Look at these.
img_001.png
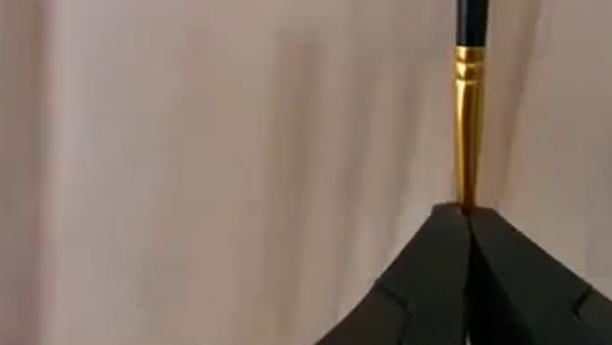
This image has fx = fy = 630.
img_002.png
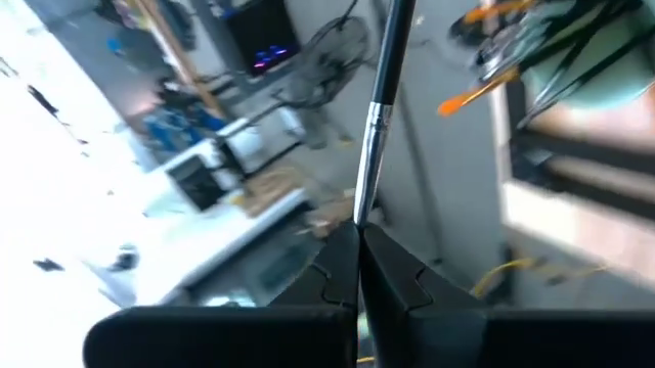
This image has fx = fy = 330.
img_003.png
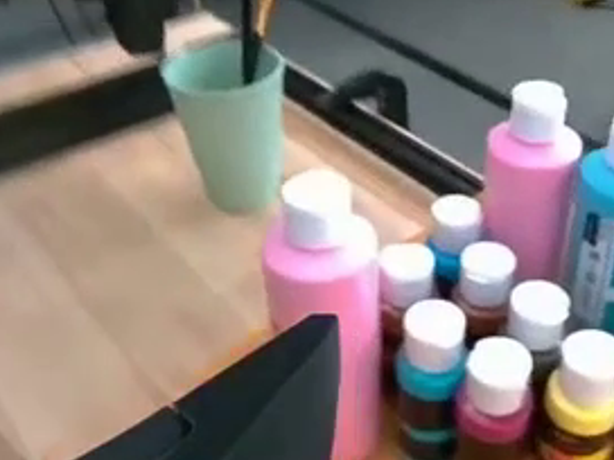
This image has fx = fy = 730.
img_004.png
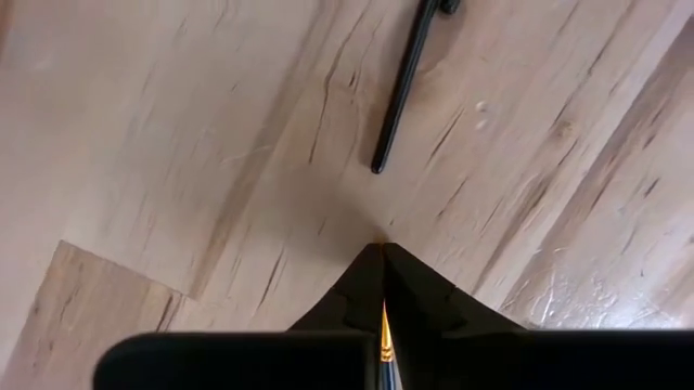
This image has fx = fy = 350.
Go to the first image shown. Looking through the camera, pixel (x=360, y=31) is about twelve centimetres away.
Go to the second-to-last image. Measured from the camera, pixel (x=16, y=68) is seventy-seven centimetres away.
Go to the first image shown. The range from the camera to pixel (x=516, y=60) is eleven centimetres.
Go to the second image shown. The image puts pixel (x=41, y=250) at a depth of two hundred nineteen centimetres.
